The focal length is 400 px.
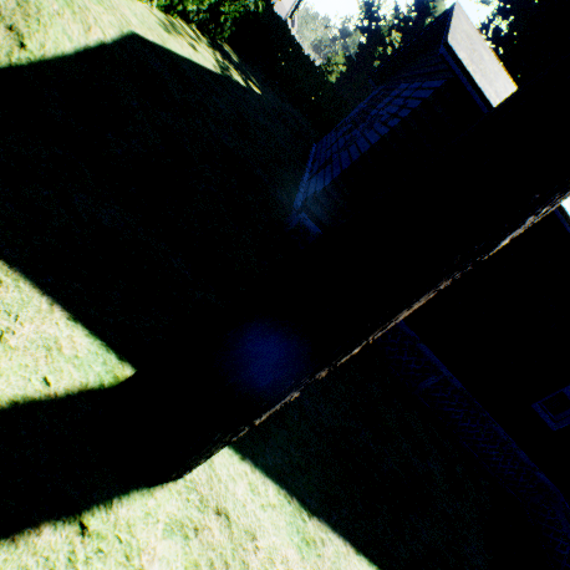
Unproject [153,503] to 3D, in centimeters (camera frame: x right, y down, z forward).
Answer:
(-101, 168, 318)

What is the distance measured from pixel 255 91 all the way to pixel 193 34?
3114 mm

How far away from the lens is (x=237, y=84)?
40.5 ft

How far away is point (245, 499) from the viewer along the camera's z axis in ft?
12.8

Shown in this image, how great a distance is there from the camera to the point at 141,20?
8.17 m

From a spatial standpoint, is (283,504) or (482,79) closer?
(283,504)

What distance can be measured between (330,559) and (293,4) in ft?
151

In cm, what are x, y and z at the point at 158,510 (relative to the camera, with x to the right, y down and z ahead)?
(-97, 174, 317)

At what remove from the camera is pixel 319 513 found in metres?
4.56

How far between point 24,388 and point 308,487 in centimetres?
318

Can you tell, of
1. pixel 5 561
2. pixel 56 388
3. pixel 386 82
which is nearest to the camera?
pixel 5 561

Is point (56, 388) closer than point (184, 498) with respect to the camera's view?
Yes

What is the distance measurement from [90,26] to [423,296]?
6.77 meters

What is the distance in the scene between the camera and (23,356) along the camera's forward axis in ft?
10.1

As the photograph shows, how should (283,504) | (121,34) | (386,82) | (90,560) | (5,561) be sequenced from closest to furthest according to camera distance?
(5,561) → (90,560) → (283,504) → (121,34) → (386,82)

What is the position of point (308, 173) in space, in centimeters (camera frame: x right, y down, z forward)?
(66, -315, 1103)

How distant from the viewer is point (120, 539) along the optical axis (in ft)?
9.33

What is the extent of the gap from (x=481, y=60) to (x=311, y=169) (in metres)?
4.96

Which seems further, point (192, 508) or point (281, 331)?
point (192, 508)

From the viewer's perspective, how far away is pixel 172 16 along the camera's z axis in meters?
11.0

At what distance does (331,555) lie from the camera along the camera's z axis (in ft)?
14.2

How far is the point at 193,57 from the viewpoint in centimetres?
983

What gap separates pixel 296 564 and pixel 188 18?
551 inches
